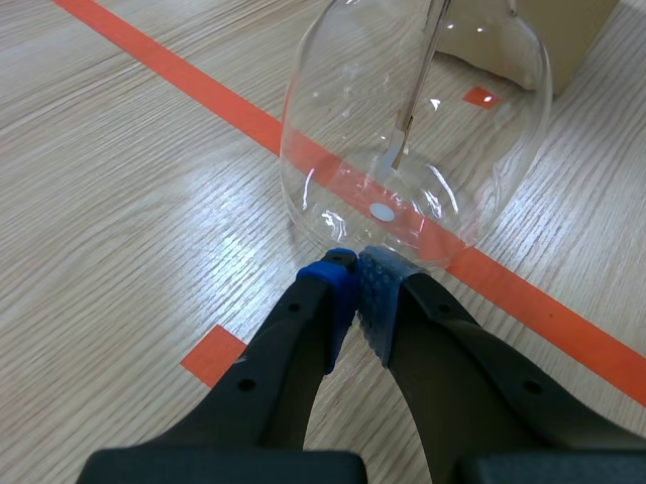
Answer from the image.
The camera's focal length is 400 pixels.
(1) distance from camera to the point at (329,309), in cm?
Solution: about 10.3 cm
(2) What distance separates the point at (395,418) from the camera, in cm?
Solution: about 14.2 cm
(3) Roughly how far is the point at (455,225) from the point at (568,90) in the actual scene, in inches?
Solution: about 5.9 in
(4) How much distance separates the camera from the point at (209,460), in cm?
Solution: about 4.4 cm
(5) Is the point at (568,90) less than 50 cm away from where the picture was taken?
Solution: yes
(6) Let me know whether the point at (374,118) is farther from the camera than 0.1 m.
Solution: yes
